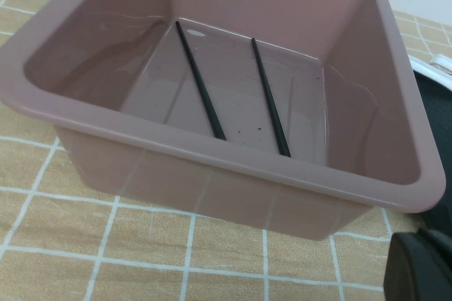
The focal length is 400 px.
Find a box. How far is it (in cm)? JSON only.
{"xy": [225, 157], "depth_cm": 17.5}
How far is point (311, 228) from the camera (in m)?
0.246
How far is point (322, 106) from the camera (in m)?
0.384
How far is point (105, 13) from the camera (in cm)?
25.6
